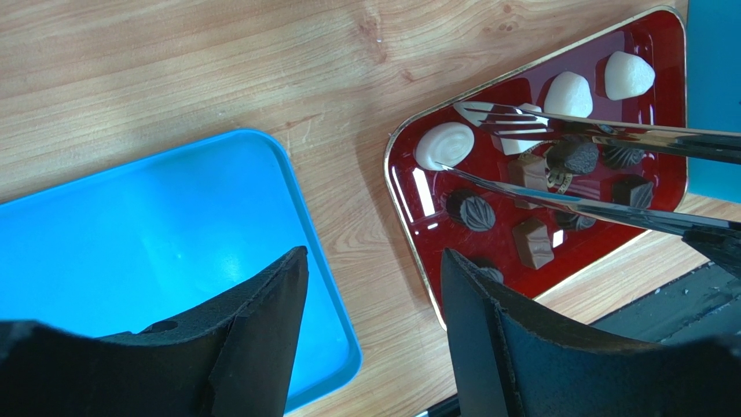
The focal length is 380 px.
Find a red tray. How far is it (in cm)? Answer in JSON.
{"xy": [661, 44], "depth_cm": 26.9}
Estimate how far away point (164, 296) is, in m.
0.213
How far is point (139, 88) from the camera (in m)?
0.183
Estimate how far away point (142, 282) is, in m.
0.207
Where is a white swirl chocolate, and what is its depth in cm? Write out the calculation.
Location: (443, 145)
Edge pixels: (416, 160), (472, 132)
Size in the image = sqrt((472 - 416)**2 + (160 - 132)**2) = 63 px
Physical size ~ 4.0 cm
Distance = focal length * physical size / size in the image = 380 * 4.0 / 63 = 24.1 cm
